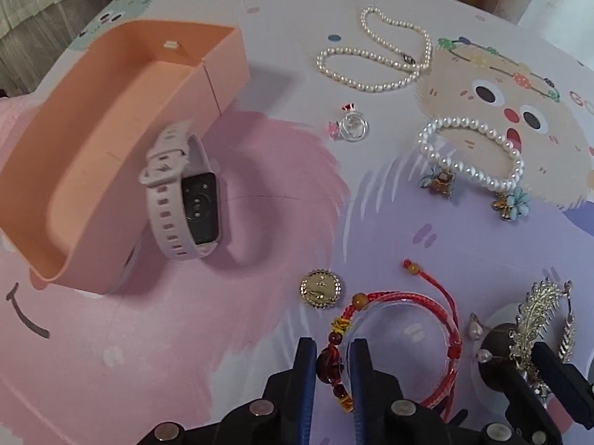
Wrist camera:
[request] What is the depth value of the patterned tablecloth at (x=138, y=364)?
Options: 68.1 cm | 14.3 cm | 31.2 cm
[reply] 14.3 cm
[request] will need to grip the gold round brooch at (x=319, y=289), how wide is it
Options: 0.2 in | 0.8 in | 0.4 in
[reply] 0.8 in
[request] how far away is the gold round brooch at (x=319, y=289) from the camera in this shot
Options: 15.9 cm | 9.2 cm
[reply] 15.9 cm
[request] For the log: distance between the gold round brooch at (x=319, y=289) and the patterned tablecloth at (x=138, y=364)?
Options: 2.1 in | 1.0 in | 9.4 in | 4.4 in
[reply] 4.4 in
